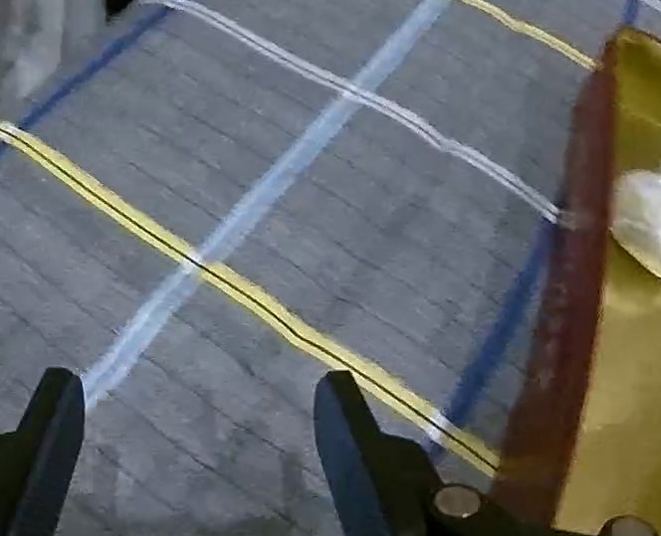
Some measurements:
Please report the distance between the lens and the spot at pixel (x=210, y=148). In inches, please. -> 9.5 in
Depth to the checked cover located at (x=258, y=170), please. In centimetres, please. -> 23.9 cm
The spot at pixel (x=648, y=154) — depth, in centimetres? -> 27.8 cm
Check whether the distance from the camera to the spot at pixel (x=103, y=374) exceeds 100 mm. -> yes
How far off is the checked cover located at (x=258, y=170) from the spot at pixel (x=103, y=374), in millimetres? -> 101 mm
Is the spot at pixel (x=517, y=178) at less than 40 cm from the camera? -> yes
